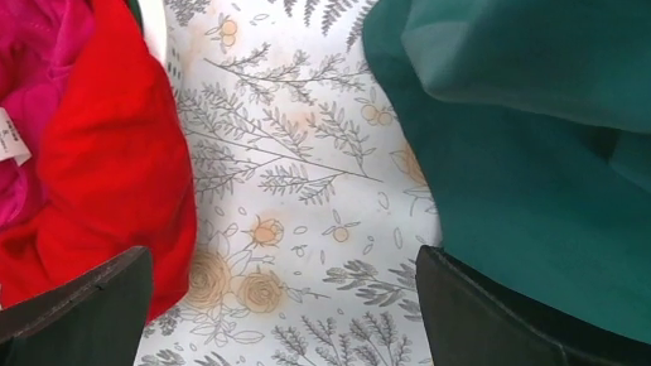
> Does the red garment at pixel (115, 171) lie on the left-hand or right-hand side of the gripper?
Confirmed: left.
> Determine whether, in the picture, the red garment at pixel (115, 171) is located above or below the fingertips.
In the picture, the red garment at pixel (115, 171) is above the fingertips.
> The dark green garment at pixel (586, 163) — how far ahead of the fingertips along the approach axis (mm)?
The dark green garment at pixel (586, 163): 87 mm.
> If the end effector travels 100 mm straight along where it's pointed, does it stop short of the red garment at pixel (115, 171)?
No
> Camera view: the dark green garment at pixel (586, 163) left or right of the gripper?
Easy: right.
